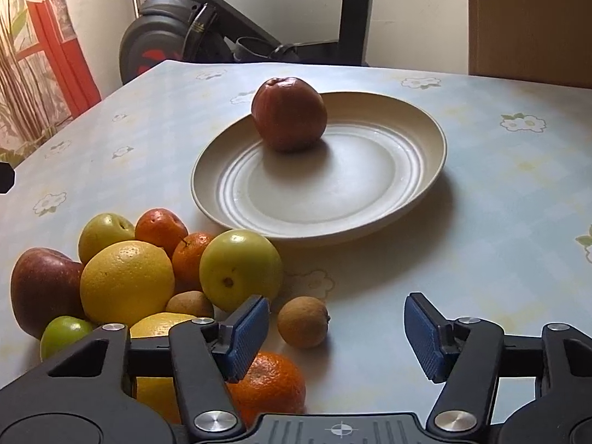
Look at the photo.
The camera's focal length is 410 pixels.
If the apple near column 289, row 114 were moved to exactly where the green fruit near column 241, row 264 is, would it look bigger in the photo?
yes

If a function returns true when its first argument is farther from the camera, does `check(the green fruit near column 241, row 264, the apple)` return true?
no

